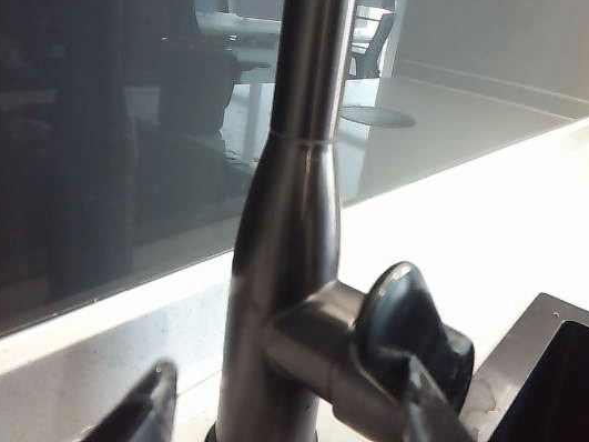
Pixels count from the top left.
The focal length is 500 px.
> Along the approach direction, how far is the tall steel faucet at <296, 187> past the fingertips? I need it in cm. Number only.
7.7
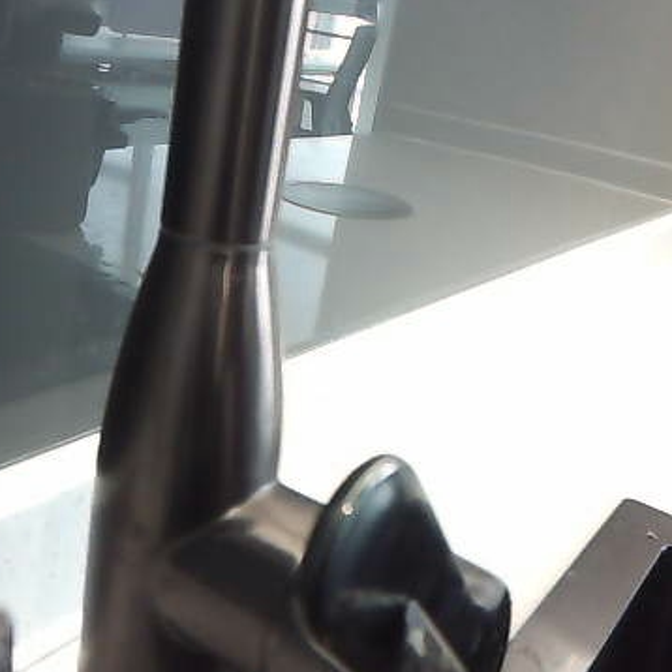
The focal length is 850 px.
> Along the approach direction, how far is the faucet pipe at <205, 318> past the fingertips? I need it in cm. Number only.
7.6
